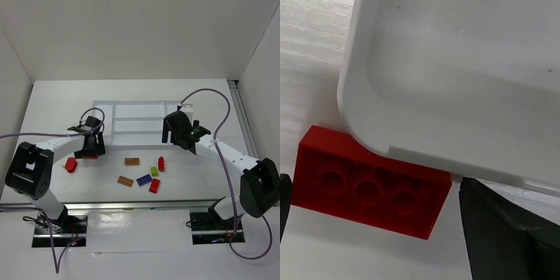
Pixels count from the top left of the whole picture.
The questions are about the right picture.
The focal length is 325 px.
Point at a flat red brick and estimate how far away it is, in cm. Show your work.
Location: (368, 193)
Edges: (296, 162), (444, 202)
Apparent size = sqrt((444 - 296)^2 + (202 - 162)^2) = 153 px
True size ≈ 6.3 cm
Distance = focal length * true size / apparent size = 325 * 6.3 / 153 = 13.4 cm
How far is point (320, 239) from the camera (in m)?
0.178
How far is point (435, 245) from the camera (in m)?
0.174
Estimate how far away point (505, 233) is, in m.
0.091
